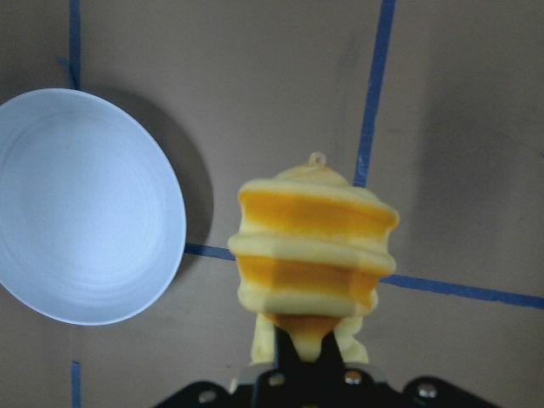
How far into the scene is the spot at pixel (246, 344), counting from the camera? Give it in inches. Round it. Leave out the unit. 14
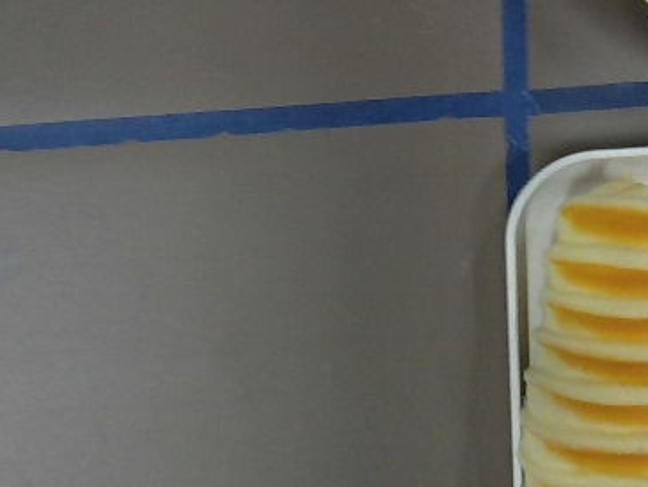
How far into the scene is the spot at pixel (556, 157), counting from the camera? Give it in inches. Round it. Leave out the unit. 13
